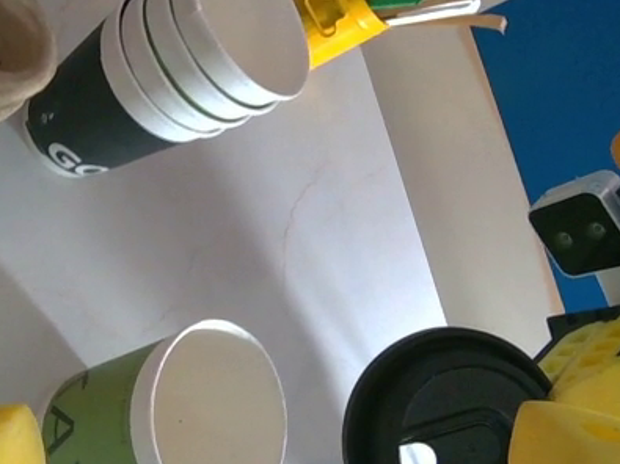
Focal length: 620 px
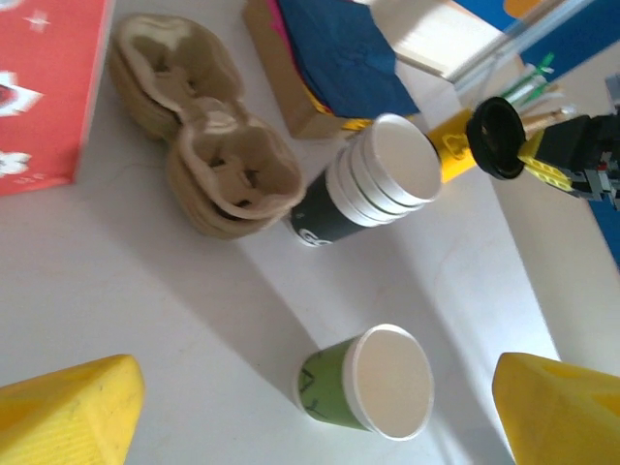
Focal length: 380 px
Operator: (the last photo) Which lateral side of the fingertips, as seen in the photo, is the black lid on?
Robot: right
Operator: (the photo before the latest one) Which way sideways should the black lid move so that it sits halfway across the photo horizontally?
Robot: left
